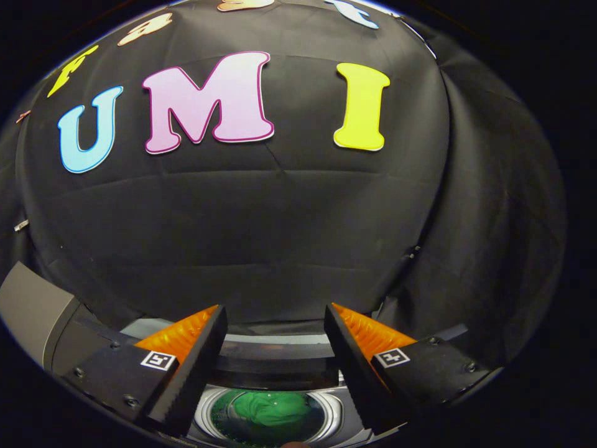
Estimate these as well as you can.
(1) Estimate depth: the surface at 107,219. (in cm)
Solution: 46.9 centimetres
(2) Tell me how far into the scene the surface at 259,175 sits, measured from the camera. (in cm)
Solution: 49.5 centimetres
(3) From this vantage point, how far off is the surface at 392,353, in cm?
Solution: 6.9 centimetres
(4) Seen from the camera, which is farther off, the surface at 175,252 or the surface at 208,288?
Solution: The surface at 208,288
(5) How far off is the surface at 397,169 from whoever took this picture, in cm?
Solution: 53.8 centimetres
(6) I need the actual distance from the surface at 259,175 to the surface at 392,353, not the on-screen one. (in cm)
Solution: 50.0 centimetres
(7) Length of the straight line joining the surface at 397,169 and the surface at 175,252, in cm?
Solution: 77.0 centimetres
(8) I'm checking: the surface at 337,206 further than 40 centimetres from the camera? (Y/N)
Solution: Y
